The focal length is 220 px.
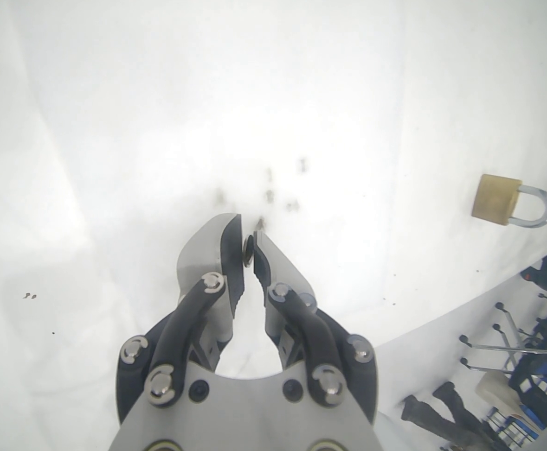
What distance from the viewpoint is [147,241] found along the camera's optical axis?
0.124m

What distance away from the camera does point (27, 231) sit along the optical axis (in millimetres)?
98

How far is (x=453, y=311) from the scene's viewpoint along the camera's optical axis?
168.1cm

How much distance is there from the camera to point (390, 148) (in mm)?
172

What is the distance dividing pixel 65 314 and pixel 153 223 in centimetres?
8.1

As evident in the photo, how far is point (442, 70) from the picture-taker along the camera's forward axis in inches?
6.58

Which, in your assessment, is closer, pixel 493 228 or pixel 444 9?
pixel 444 9

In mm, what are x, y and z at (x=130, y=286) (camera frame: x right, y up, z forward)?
(-89, -38, 128)

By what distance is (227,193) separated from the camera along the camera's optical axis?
0.133 metres

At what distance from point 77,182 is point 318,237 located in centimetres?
15.4

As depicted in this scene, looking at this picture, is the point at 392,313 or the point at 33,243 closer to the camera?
the point at 33,243

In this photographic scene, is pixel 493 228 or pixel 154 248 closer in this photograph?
pixel 154 248

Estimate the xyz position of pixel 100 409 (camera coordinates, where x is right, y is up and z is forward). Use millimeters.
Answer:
(-139, -149, 151)

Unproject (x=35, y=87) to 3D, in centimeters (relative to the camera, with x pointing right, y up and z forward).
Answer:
(-10.5, 6.2, 8.3)

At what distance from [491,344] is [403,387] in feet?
4.094

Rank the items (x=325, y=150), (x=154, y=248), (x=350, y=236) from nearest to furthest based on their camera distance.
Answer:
1. (x=154, y=248)
2. (x=325, y=150)
3. (x=350, y=236)

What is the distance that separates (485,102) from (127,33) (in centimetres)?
27.6

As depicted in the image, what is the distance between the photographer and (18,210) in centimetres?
9.3

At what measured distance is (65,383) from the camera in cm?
13.2

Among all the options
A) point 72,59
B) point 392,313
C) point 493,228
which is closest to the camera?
point 72,59

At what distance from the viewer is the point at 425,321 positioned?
0.291m

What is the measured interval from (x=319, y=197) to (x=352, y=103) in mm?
62
